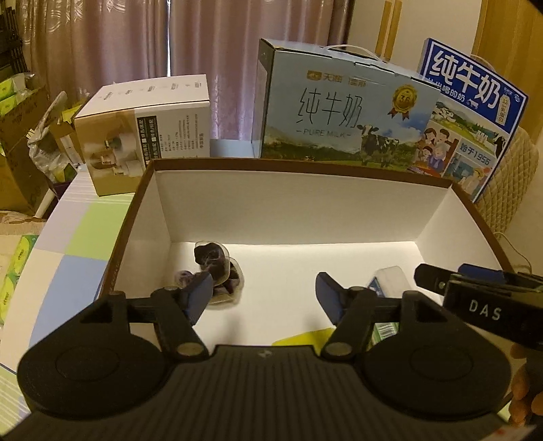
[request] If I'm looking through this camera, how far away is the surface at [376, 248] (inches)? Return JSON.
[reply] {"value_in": 12.3}
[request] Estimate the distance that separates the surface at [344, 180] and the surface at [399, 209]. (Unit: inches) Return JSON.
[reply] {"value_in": 3.7}
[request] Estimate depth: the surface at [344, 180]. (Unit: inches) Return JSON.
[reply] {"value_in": 9.5}
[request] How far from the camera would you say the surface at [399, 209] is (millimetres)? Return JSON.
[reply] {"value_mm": 275}
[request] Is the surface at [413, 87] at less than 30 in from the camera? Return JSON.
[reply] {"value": true}
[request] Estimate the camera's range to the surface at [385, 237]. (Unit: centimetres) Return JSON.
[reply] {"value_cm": 31.1}
